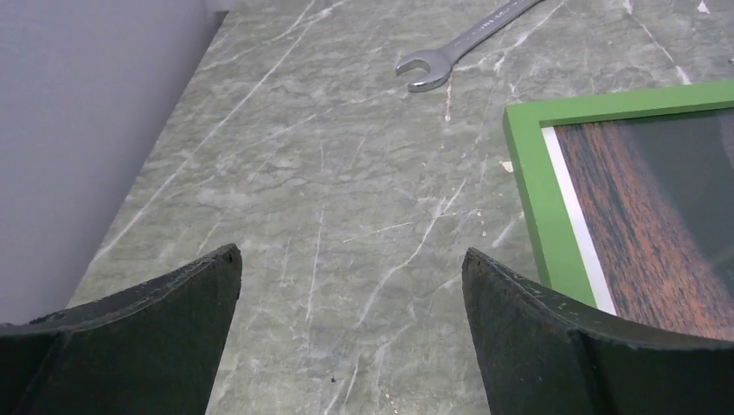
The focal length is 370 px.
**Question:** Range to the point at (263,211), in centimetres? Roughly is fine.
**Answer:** approx. 29 centimetres

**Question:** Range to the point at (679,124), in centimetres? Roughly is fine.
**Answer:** approx. 26 centimetres

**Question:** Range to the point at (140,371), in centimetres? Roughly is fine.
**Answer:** approx. 8 centimetres

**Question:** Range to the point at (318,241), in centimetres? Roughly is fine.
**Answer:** approx. 27 centimetres

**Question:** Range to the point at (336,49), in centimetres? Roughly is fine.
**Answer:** approx. 39 centimetres

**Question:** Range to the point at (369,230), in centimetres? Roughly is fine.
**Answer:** approx. 27 centimetres

